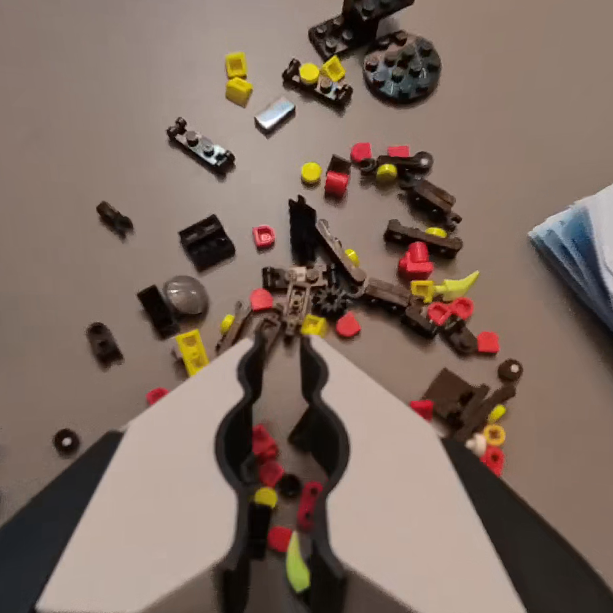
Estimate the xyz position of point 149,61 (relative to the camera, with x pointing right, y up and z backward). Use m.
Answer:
(-0.066, 0.099, -0.222)

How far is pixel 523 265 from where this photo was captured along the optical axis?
0.20m

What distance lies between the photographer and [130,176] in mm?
203

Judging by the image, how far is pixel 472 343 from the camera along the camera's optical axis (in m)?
0.18

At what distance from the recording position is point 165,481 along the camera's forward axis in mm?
79

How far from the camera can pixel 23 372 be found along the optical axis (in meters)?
0.17

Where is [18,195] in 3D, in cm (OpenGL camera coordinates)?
(-11.3, 4.1, -19.7)

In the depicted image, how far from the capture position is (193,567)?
64 mm

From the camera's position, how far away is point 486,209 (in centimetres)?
20.8

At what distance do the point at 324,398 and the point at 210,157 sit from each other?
13.3 centimetres

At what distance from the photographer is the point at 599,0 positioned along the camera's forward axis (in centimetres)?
24.6

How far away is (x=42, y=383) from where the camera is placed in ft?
0.56

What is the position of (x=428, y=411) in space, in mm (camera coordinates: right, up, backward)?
(42, -38, -170)
